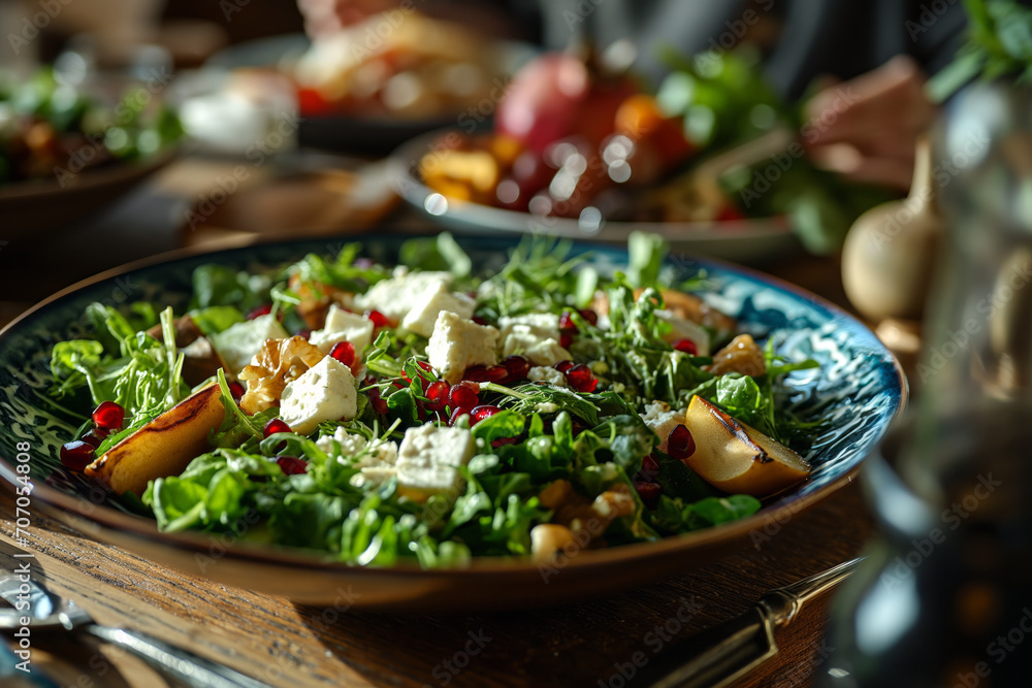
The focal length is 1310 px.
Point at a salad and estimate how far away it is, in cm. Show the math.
Location: (432, 404)
Edges: (56, 404), (814, 425)
Size in pixels = sqrt((814 - 56)^2 + (425 - 404)^2) = 758 px
Real size: about 25.2 cm
Distance = focal length * real size / size in pixels = 1310 * 25.2 / 758 = 43.6 cm
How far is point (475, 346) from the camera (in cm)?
45.2
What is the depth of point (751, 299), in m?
0.539
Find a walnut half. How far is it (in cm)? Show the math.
Location: (276, 370)
Edges: (240, 405), (307, 340)
Size in pixels = sqrt((307 - 240)^2 + (405 - 340)^2) = 93 px
Real size: about 3.2 cm
Distance = focal length * real size / size in pixels = 1310 * 3.2 / 93 = 45.1 cm
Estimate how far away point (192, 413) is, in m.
0.423
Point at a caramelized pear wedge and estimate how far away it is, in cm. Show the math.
Location: (161, 444)
Edges: (105, 483), (221, 403)
Size in pixels = sqrt((221 - 105)^2 + (483 - 403)^2) = 141 px
Real size: about 4.4 cm
Distance = focal length * real size / size in pixels = 1310 * 4.4 / 141 = 40.9 cm
